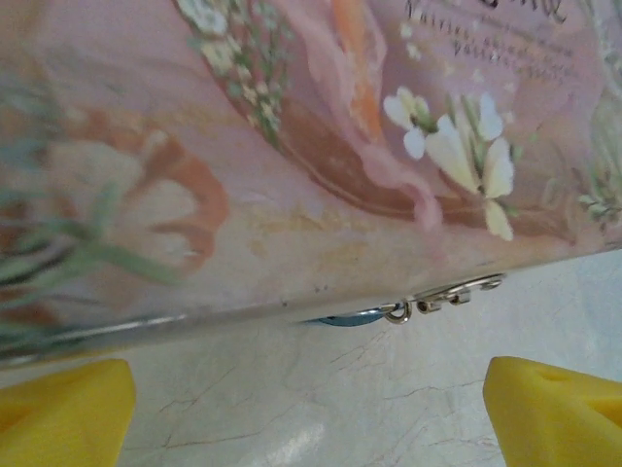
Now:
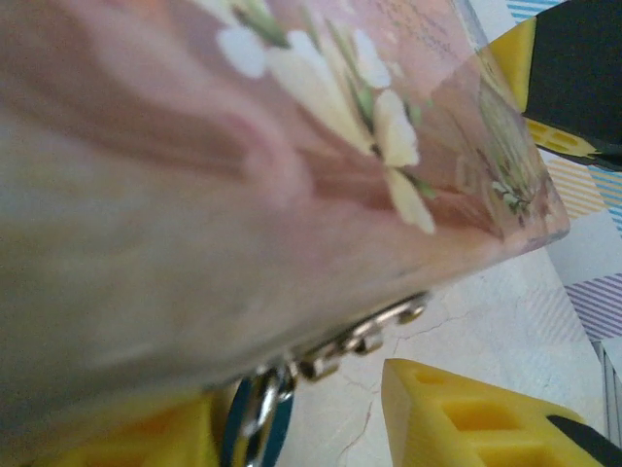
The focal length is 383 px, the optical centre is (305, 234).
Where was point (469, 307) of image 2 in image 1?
hidden
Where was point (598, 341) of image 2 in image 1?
out of view
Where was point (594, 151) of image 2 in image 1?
out of view
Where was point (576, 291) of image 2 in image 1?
out of view
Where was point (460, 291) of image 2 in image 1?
hidden
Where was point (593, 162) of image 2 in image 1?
out of view
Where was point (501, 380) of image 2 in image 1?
[580, 310]
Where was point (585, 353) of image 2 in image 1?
out of view
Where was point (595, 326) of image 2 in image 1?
out of view
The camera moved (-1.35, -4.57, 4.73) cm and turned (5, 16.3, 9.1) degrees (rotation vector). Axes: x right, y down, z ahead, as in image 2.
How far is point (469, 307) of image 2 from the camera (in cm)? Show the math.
Same point in image 1: hidden, so can't triangulate
Estimated depth: about 25.8 cm
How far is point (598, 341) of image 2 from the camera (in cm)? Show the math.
Same point in image 1: out of view, so can't triangulate
Estimated depth: about 54.5 cm
